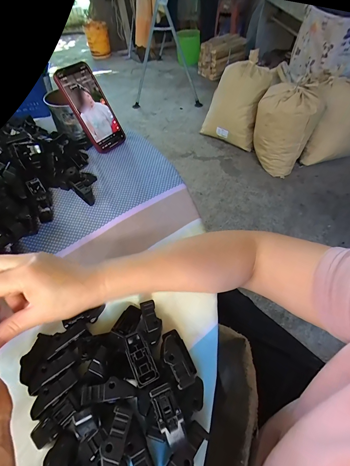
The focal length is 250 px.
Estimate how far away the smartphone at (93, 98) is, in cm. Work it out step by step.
Edge pixels: (67, 65), (112, 148)
Physical size across the line of sight ≈ 19.0 cm
Size in the image = sqrt((112 - 67)^2 + (148 - 65)^2) = 94 px
Depth = focal length * physical size / size in the image = 250 * 19.0 / 94 = 50.5 cm
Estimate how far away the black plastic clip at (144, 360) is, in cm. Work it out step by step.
Edge pixels: (130, 334), (149, 384)
Physical size across the line of sight ≈ 5.3 cm
Size in the image = sqrt((149 - 130)^2 + (384 - 334)^2) = 53 px
Depth = focal length * physical size / size in the image = 250 * 5.3 / 53 = 25.0 cm
